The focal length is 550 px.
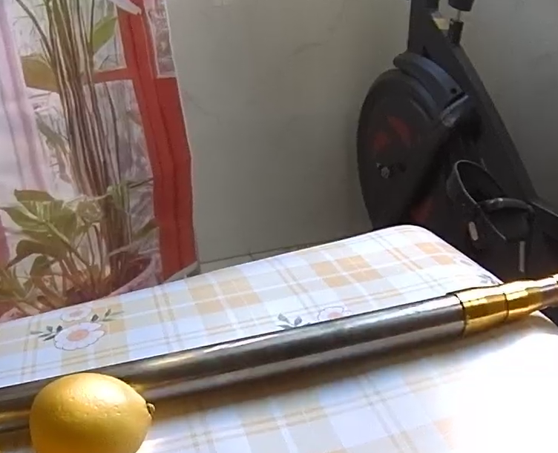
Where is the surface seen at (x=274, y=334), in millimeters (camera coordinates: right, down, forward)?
(-3, 65, 332)

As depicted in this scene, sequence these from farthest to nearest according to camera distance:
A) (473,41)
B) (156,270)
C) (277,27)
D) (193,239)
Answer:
1. (277,27)
2. (473,41)
3. (193,239)
4. (156,270)

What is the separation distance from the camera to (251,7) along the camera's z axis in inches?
51.45

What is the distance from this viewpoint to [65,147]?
31.93 inches

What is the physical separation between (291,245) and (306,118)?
1.150 ft

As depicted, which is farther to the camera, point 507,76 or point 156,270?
point 507,76

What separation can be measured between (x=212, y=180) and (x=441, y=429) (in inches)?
45.96

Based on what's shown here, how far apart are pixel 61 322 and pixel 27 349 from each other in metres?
0.040

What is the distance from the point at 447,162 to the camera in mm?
1064

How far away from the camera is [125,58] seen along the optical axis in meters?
0.865

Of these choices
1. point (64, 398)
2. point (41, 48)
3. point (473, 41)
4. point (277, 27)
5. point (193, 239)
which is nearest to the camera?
point (64, 398)

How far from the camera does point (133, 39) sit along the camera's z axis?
87.2 centimetres

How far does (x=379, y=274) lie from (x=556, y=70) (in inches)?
34.84

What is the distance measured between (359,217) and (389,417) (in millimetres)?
1279

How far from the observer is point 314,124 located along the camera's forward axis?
1.450 meters

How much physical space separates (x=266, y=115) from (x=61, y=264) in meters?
0.730

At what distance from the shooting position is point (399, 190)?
1.225m

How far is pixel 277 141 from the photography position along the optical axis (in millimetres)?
1431

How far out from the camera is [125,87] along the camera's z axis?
875 millimetres

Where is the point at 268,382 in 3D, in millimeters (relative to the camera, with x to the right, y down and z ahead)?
(-5, 95, 330)

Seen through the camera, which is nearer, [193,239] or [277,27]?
[193,239]

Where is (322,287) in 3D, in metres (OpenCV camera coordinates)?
(0.035, 0.047, 0.442)
